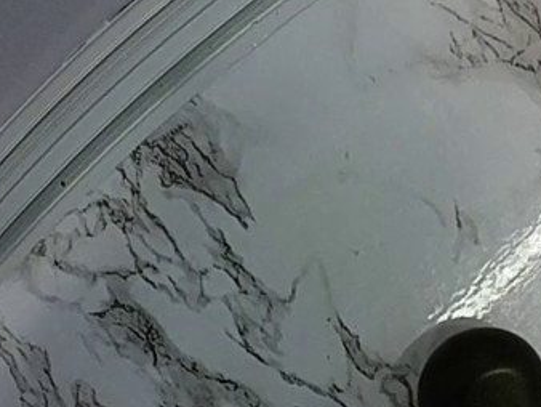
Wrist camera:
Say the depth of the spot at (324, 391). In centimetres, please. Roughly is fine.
16 centimetres.
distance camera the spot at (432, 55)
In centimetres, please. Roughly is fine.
17 centimetres.
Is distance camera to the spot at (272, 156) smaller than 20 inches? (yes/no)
Yes.
